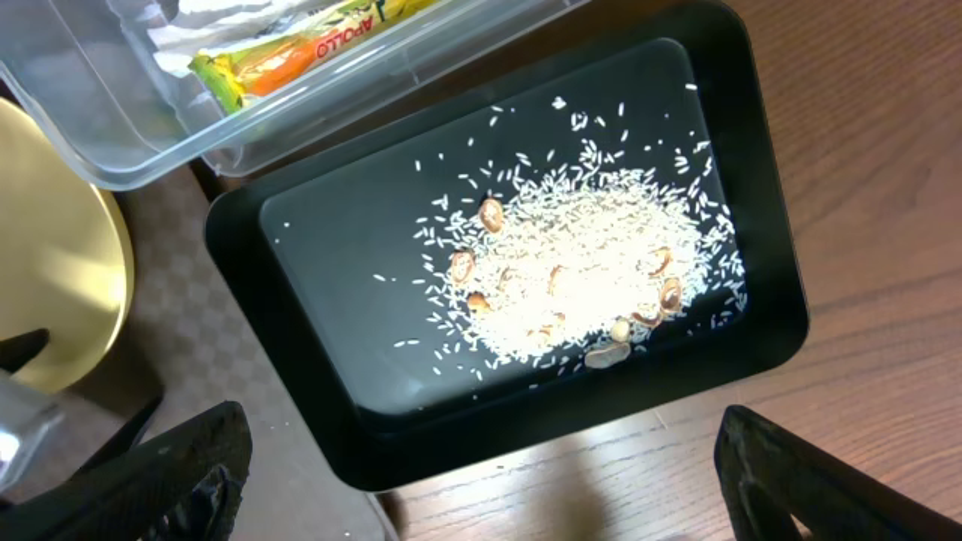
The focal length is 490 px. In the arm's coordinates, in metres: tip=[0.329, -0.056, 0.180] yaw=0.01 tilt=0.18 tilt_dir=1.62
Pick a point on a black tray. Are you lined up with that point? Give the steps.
Black tray: at (298, 248)
Where the gripper would land: (480, 247)
Error right in the image ≈ -0.105 m
Error up in the image ≈ -0.002 m
Image right, in the arm's axes = (cos(yaw), sin(yaw)) = (cos(0.01), sin(0.01)) = (1.000, 0.010)
Image up, in the arm's axes = (-sin(yaw), cos(yaw)) = (-0.010, 1.000)
Move = error right * image right + error up * image up = -0.105 * (1.000, 0.010) + (-0.002) * (-0.010, 1.000) = (-0.105, -0.003) m
New position = tip + move = (0.329, -0.056) + (-0.105, -0.003) = (0.224, -0.059) m
Length of the move = sqrt((-0.105)^2 + (-0.003)^2) = 0.105 m
Lined up (within 0.02 m)? 0.105 >= 0.02, so no
